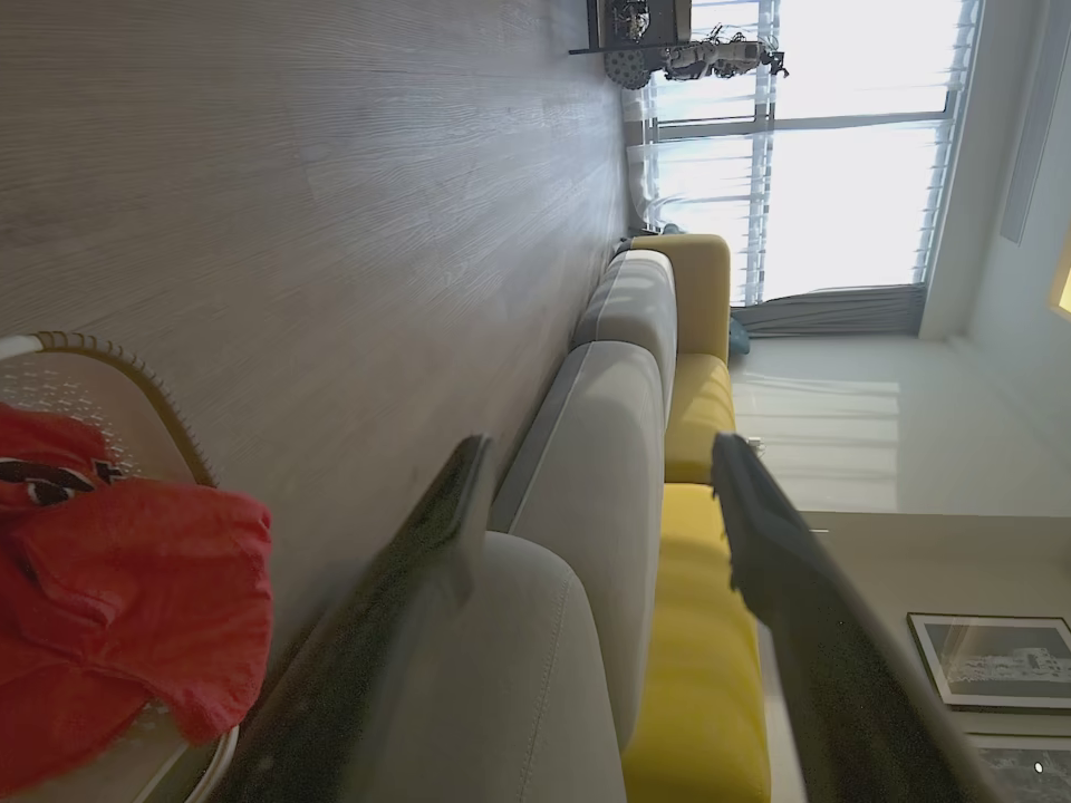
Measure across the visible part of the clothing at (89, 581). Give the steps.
Physical size ≈ 20.1 cm
Edge pixels: (89, 425), (89, 761)
Size in pixels = 761 − 425 = 336 px
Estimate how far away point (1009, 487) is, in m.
2.59
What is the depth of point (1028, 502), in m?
2.51
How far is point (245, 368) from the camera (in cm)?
57.9
